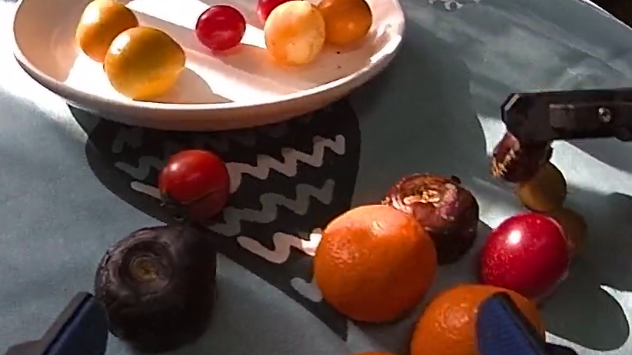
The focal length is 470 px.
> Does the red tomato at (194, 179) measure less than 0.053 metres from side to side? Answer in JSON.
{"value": true}
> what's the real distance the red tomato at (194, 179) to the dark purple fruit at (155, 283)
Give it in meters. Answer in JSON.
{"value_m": 0.050}
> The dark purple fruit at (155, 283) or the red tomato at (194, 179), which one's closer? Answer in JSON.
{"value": "dark purple fruit"}
